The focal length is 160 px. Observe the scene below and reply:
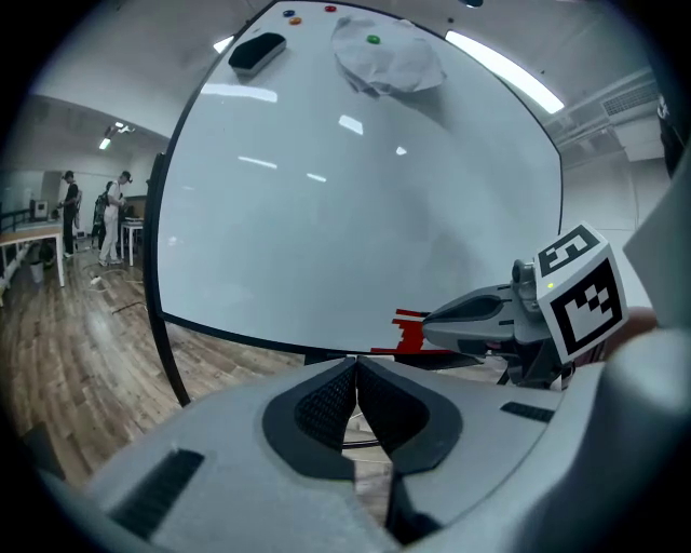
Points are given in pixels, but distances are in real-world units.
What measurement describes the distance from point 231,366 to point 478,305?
1451 millimetres

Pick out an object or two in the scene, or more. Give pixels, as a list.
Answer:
- crumpled sheet (388,59)
- eraser (257,51)

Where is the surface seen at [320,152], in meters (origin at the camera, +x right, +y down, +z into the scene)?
(-0.048, -0.198, 0.221)

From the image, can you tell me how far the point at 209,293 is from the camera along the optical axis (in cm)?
24.6

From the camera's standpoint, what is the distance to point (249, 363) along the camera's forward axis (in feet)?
3.384

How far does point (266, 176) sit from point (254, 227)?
0.084 meters

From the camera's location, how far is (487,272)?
33.0 centimetres

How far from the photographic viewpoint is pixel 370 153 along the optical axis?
233 millimetres

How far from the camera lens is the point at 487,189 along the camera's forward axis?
27.9 cm

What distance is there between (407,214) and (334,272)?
0.538 ft

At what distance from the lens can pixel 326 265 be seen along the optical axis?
0.268 metres

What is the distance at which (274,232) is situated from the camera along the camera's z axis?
0.794 ft

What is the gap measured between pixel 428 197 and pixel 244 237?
1.071 ft

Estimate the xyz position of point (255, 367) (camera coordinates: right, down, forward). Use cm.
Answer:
(-69.9, 67.2, 101.1)

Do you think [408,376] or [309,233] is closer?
[408,376]

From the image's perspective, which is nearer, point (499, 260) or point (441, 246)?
point (441, 246)

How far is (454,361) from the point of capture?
1.178ft
